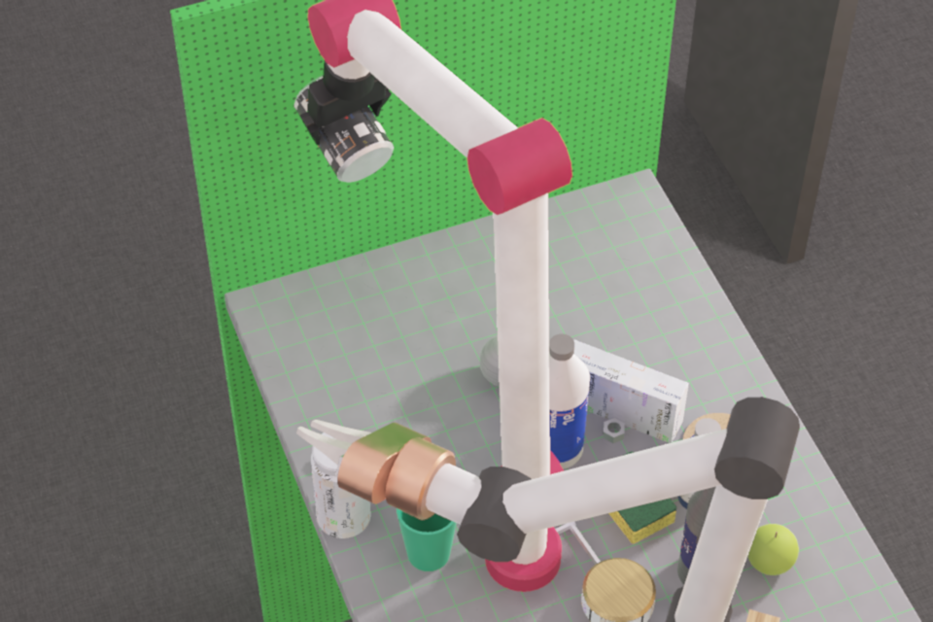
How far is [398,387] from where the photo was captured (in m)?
2.56

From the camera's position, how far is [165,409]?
145.09 inches

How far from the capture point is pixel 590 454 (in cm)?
249.4

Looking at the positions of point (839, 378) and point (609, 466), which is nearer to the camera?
point (609, 466)

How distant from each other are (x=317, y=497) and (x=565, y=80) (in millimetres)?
632

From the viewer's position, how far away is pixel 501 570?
2353 mm

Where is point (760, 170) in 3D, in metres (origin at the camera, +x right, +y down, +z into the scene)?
(0.565, -0.270, 3.885)

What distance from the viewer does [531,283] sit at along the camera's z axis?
1.99 m

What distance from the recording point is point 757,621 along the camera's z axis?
2.31 meters

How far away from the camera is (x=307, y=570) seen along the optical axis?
10.659ft

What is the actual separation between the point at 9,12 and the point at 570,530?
2.38 metres

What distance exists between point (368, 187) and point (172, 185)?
1503 mm

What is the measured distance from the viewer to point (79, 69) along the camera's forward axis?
422.1cm

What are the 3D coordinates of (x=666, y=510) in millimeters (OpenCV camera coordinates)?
(238, 238, 2405)

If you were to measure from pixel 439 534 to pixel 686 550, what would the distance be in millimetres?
285

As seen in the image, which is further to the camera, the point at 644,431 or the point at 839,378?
the point at 839,378

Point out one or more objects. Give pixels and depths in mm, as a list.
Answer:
- hex key [579, 539]: 2411 mm
- nut [613, 425]: 2513 mm

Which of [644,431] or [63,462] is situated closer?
[644,431]
